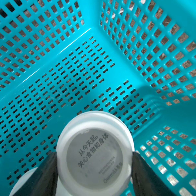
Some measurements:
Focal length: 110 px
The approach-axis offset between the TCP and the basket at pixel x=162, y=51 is 6.6 cm.
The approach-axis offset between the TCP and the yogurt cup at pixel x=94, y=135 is 1.1 cm.
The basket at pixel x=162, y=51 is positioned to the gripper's right.
